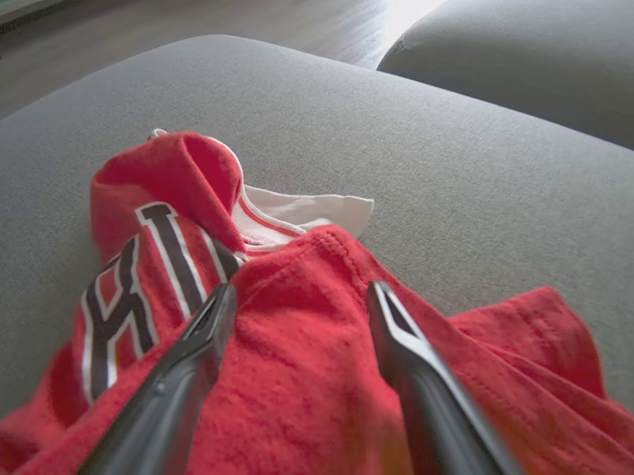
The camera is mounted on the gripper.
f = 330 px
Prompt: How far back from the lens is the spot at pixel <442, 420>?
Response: ~6.1 centimetres.

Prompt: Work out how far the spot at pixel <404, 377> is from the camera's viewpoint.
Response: ~7.5 centimetres.

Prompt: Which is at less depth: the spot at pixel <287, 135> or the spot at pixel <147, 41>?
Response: The spot at pixel <287, 135>.

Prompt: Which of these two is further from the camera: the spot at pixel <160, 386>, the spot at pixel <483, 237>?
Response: The spot at pixel <483, 237>.

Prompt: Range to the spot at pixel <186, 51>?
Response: ~39.9 centimetres.

